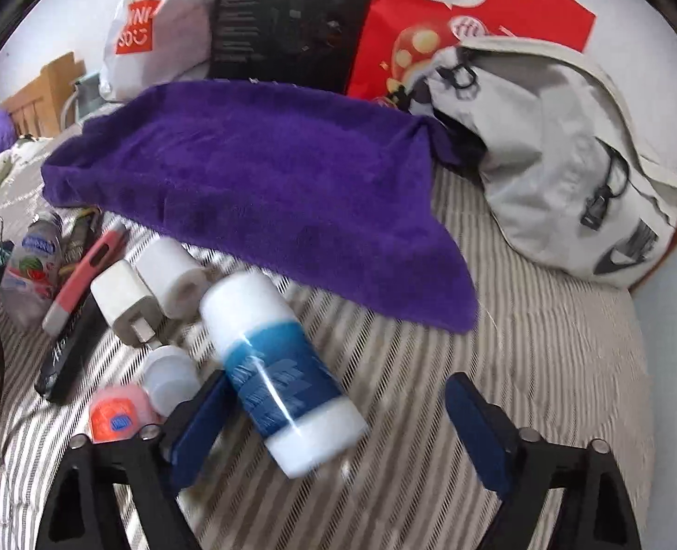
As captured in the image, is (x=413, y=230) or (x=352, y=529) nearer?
(x=352, y=529)

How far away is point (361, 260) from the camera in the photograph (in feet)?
0.43

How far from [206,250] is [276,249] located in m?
0.05

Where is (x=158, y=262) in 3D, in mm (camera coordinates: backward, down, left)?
(-112, -7, 82)

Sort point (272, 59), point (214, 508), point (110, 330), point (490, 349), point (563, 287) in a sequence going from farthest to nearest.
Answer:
point (272, 59), point (563, 287), point (490, 349), point (110, 330), point (214, 508)

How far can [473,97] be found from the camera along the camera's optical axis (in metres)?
0.17

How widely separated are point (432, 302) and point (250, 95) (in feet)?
0.95

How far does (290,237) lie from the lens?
13.3cm

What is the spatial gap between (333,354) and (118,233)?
153 millimetres

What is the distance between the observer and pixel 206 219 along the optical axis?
13.6 centimetres

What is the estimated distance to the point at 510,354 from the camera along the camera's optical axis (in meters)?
0.15

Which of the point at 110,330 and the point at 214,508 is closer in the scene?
the point at 214,508

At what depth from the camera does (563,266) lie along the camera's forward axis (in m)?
0.18

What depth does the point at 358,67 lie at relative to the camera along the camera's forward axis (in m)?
0.26

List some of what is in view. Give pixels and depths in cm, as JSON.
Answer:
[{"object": "small red-lidded tub", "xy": [119, 414], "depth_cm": 7.5}, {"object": "grey Nike bag", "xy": [561, 167], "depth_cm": 14.4}, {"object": "blue label", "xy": [279, 375], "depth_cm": 8.7}, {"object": "white roll", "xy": [172, 271], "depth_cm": 11.0}, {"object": "white charger plug", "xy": [126, 305], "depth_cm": 9.8}]

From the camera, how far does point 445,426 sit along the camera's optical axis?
0.375 ft

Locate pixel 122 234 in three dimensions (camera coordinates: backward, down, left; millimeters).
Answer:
(-146, -30, 140)

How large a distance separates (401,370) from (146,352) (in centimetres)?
12.5
